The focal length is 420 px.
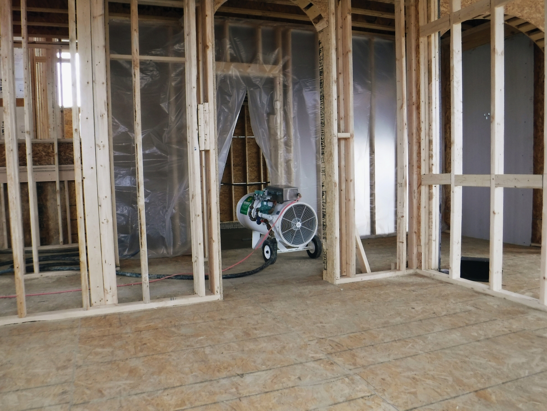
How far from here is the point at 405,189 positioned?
4266 mm

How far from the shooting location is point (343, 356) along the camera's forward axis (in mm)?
2408

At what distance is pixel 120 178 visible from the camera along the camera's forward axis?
17.3 ft

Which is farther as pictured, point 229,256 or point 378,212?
point 378,212

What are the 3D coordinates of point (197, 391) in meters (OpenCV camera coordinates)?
(-0.37, 0.91, 2.04)

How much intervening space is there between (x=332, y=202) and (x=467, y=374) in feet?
6.85

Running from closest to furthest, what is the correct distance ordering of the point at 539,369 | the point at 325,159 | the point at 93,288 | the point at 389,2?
the point at 539,369 → the point at 93,288 → the point at 325,159 → the point at 389,2

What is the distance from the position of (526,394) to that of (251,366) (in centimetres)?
135

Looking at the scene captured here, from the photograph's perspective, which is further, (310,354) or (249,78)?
(249,78)

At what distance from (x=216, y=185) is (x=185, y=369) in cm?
163

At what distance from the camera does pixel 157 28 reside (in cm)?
534

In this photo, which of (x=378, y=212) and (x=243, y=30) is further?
(x=378, y=212)

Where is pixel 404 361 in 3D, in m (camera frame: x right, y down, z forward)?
(0.72, 0.86, 2.32)

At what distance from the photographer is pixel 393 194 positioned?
691 cm

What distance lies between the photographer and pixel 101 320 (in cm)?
311

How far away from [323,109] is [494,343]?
2.48m

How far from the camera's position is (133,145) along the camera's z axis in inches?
209

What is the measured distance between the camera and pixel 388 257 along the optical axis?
5.23 meters

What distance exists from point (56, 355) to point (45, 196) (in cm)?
422

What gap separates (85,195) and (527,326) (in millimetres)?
3267

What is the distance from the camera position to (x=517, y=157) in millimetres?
5949

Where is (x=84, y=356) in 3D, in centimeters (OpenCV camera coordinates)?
(-112, 89, 248)

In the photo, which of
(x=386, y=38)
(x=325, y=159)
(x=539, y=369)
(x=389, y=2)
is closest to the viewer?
(x=539, y=369)
